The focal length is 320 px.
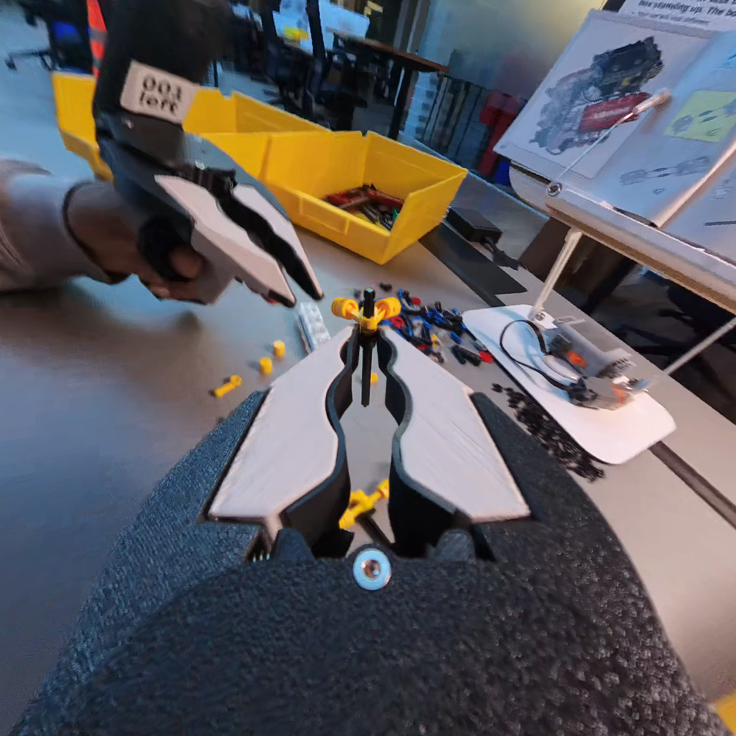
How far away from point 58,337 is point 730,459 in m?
0.64

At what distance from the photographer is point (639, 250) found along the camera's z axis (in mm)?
254

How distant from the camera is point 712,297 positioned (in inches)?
9.20

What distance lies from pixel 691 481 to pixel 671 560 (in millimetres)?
106

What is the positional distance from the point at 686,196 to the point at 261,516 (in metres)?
0.34

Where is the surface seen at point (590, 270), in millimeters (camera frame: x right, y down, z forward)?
(1597, -704, 2274)

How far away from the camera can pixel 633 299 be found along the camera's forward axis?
2515mm

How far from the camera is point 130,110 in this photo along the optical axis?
0.20 m

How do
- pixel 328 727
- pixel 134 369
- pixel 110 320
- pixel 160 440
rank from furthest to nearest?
1. pixel 110 320
2. pixel 134 369
3. pixel 160 440
4. pixel 328 727

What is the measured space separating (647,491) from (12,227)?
527 mm

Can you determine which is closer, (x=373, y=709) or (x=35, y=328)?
(x=373, y=709)

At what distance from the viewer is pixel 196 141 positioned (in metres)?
0.22

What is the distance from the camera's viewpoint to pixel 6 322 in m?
0.24

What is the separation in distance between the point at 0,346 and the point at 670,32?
554 millimetres

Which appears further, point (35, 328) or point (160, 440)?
point (35, 328)

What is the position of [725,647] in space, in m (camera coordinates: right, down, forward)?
(0.225, 0.175, 0.203)

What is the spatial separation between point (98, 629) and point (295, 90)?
202.36 inches

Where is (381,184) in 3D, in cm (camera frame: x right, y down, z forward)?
(2.8, -37.4, 64.8)

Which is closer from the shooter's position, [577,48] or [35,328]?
[35,328]

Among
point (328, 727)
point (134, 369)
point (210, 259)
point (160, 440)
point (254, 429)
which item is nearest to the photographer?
point (328, 727)

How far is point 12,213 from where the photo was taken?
21.7cm

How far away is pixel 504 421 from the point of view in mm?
86

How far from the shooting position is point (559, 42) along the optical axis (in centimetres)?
343.6
